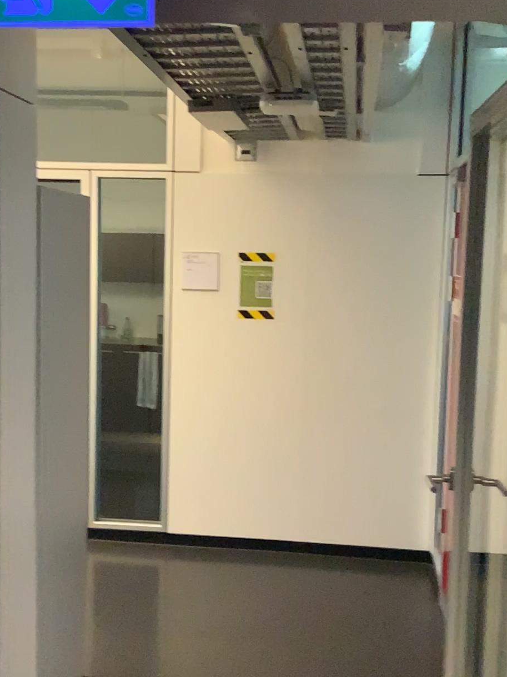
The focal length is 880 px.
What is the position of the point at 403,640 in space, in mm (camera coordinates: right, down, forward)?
(663, 1328, 3910)

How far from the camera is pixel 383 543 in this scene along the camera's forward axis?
4912mm

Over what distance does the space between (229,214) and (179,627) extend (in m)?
2.21

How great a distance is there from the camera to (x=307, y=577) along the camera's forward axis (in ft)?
15.2

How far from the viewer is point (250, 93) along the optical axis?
11.2ft

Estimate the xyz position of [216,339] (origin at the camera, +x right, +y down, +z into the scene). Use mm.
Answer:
(-208, 8, 4982)

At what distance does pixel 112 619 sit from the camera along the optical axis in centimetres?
404

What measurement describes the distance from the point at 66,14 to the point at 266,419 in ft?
11.7

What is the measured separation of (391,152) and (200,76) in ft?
6.04

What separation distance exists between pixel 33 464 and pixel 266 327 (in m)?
2.18

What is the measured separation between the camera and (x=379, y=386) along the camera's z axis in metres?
4.90

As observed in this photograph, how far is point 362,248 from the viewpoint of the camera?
191 inches

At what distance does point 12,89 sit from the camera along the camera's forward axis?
103 inches

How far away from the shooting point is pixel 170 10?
1.60 metres

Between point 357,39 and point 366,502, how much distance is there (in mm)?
2756

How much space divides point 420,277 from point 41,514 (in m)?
2.58

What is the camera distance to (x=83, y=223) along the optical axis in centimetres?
320

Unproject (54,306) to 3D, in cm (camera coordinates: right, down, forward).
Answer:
(-70, -11, 311)
